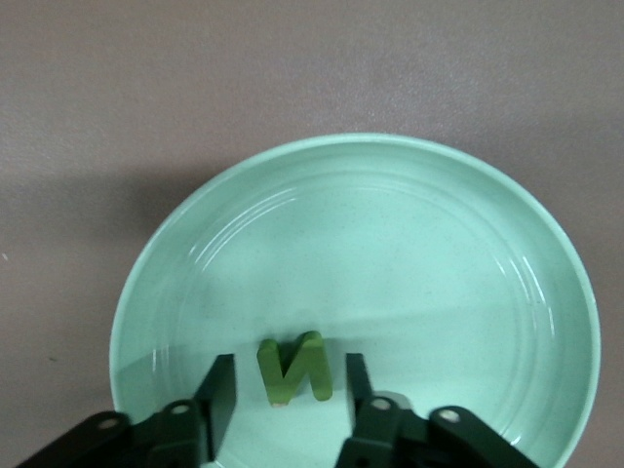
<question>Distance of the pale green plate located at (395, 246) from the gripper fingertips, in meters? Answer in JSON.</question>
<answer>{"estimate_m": 0.072}</answer>
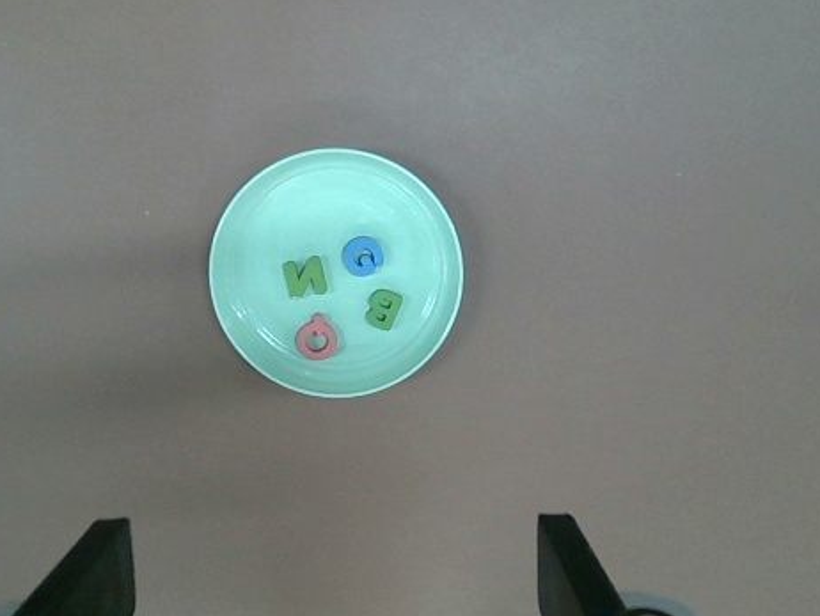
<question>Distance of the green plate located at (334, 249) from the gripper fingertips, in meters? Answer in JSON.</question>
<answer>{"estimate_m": 0.397}</answer>
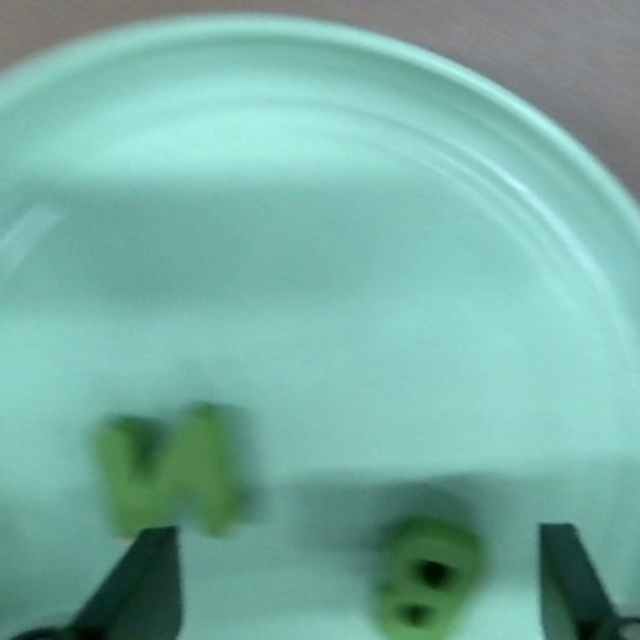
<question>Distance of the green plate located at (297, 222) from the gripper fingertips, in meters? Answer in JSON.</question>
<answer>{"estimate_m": 0.074}</answer>
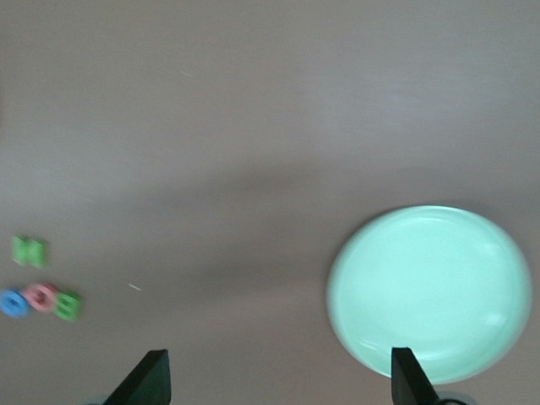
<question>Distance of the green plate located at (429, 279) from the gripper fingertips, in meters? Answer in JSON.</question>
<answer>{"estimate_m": 0.280}</answer>
